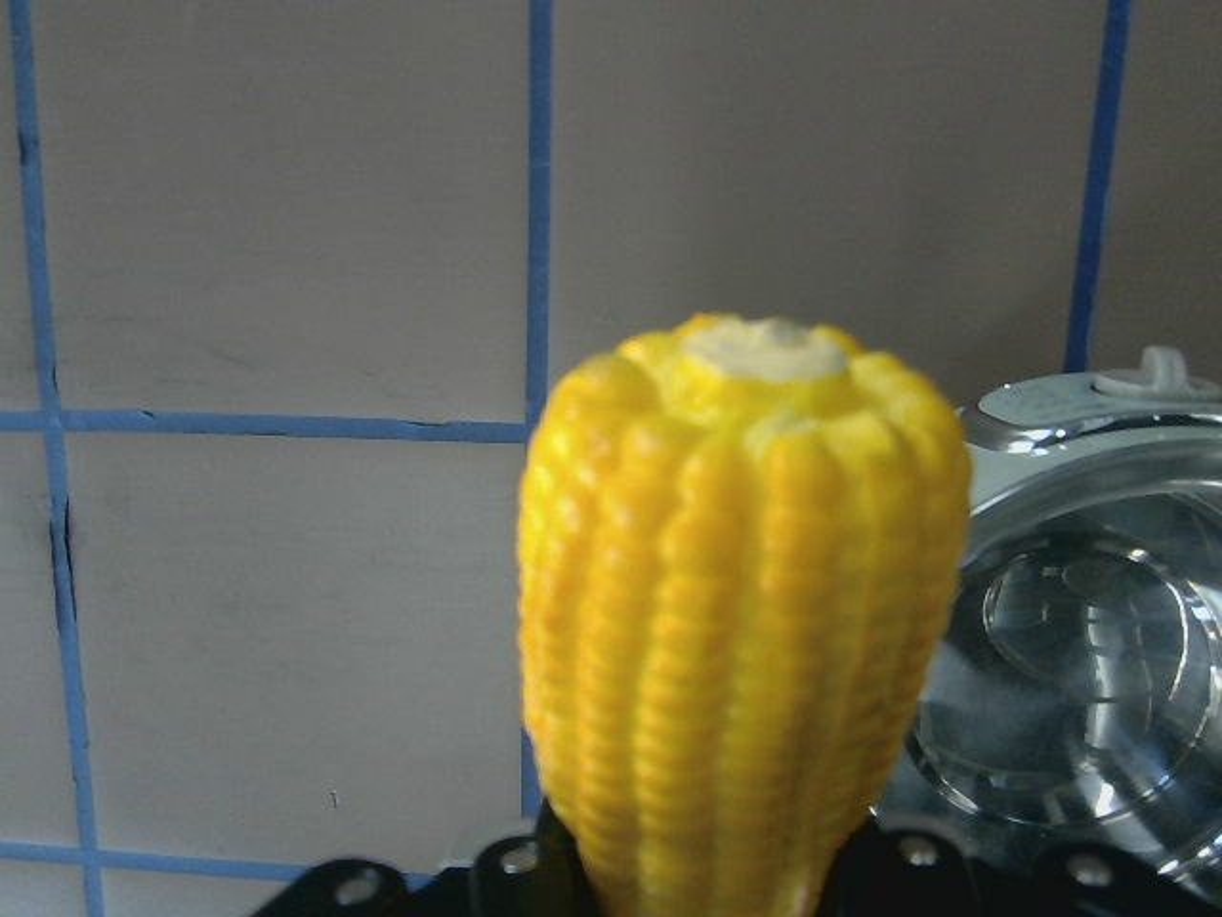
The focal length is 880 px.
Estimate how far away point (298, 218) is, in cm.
40.6
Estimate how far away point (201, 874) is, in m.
0.472
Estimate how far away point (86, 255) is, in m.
0.417
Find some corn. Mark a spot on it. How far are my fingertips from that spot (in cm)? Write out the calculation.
Where the fingertips would meet: at (684, 778), depth ≈ 16.0 cm
Corn: at (745, 516), depth ≈ 8.7 cm
Forward = object depth - fingertip depth = 8.7 - 16.0 = -7.3 cm
Right of the fingertips ≈ 0.1 cm
Down from the fingertips ≈ -5.3 cm
Straight-line distance = sqrt(forward^2 + right^2 + down^2) = sqrt((-7.3)^2 + 0.1^2 + (-5.3)^2) = 9.0 cm
